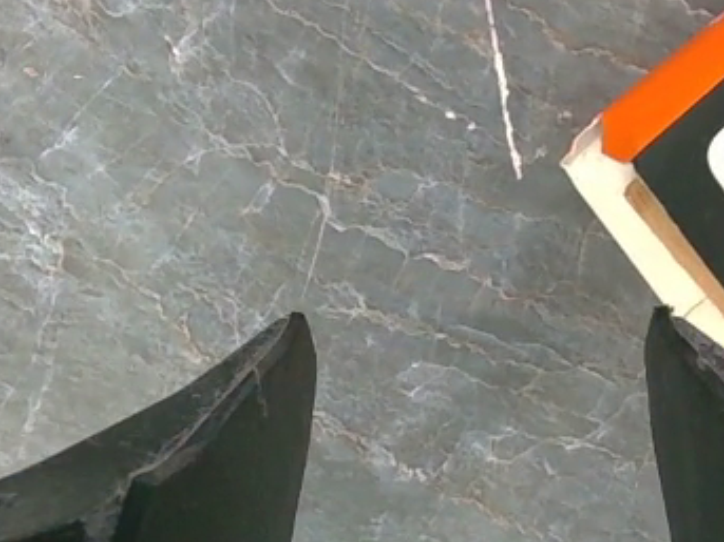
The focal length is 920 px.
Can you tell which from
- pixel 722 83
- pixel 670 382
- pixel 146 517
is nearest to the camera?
pixel 146 517

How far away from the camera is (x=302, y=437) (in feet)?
0.475

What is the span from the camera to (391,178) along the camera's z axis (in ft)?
0.875

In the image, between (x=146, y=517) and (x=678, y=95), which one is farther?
(x=678, y=95)

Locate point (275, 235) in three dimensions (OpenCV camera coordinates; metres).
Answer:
(-0.024, -0.010, 0.267)

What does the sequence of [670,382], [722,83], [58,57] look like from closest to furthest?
1. [670,382]
2. [722,83]
3. [58,57]

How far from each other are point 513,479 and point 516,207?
8.4 centimetres

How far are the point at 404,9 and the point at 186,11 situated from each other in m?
0.060

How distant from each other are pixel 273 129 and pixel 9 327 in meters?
0.090

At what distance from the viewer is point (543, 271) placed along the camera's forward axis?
27.3 cm

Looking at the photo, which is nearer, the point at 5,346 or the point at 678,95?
the point at 678,95

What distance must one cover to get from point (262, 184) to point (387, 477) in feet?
0.311

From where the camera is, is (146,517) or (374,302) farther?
(374,302)

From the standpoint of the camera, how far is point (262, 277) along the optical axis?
0.268 m

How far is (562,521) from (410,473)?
5.2 centimetres

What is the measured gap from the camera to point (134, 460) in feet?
0.305

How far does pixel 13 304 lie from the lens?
0.868ft

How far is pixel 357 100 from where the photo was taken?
26.3cm

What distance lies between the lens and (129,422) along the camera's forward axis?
0.106 metres

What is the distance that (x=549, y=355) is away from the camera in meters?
0.277

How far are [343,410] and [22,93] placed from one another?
124 mm

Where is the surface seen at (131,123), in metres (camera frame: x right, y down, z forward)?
(-0.062, -0.041, 0.260)

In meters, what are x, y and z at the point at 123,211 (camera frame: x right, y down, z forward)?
(-0.065, -0.017, 0.263)
